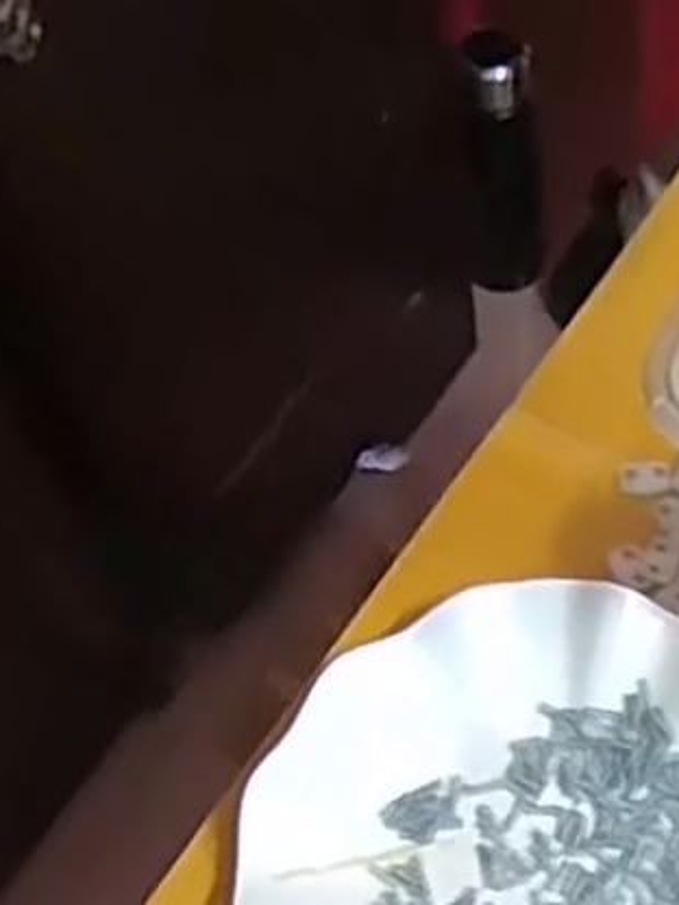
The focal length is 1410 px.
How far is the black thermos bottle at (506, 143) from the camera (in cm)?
112.2
